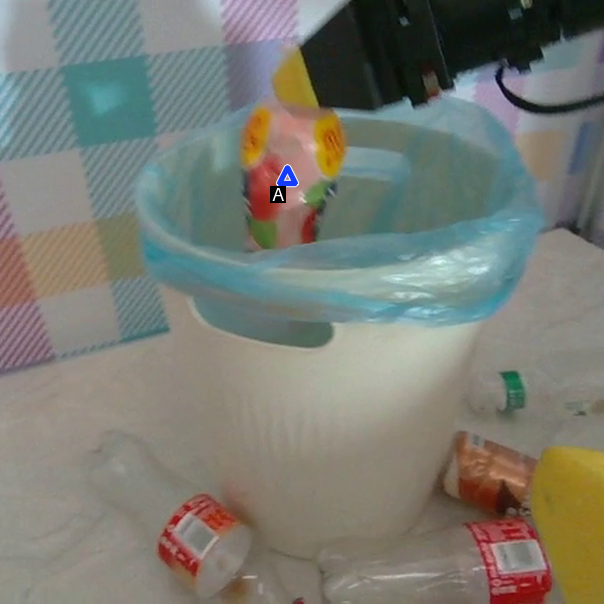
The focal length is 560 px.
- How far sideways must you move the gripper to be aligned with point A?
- 2.3 centimetres right
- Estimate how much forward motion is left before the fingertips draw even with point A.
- around 26.5 centimetres
